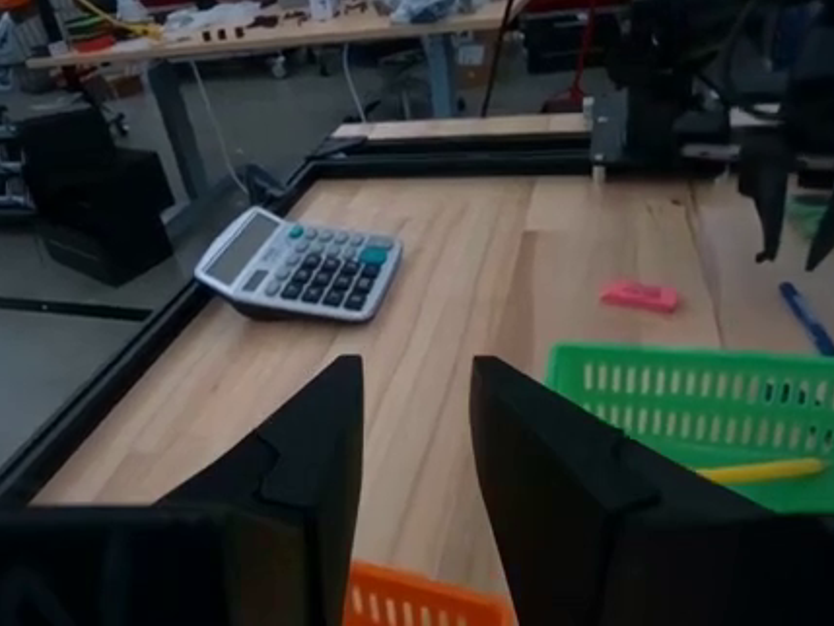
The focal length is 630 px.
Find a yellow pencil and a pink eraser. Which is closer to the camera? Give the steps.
Yellow pencil: at (790, 469), depth ~ 29.3 cm
Pink eraser: at (626, 294), depth ~ 44.1 cm
Depths: 29.3 < 44.1
Closer: yellow pencil
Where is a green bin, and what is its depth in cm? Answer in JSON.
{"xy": [726, 409], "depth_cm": 30.9}
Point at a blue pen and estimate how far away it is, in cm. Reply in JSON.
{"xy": [796, 302], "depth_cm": 40.6}
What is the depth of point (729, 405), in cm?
30.9
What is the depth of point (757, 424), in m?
0.307
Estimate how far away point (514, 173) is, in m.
0.646
